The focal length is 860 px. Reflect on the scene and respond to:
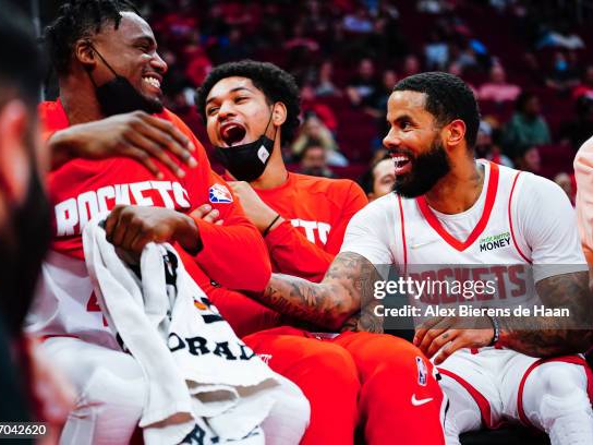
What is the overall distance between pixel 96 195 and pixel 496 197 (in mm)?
1284

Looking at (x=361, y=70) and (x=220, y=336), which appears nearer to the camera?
(x=220, y=336)

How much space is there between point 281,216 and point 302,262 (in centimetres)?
30

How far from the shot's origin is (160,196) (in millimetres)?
2336

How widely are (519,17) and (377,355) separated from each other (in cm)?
1338

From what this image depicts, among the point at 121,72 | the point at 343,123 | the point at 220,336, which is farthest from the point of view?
the point at 343,123

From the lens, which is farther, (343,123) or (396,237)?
(343,123)

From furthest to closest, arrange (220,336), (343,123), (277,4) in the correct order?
(277,4)
(343,123)
(220,336)

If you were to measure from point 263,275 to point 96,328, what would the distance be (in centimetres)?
46

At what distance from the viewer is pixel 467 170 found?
9.52ft

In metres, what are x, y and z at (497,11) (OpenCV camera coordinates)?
(3.45, -3.62, 14.76)

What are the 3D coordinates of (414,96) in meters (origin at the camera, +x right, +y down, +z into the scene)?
(0.40, -0.43, 2.94)

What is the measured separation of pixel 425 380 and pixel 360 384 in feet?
0.58

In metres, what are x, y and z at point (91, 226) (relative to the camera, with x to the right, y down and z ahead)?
(-0.49, 0.01, 2.05)

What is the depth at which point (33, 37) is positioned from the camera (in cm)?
88

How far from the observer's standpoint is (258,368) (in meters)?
1.99

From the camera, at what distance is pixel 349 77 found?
11294mm

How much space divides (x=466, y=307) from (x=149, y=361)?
1185mm

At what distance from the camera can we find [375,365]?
2.37 meters

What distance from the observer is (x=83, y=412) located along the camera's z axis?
6.10ft

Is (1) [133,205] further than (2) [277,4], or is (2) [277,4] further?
(2) [277,4]

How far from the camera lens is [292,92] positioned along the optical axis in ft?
12.3

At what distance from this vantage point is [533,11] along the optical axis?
1466cm
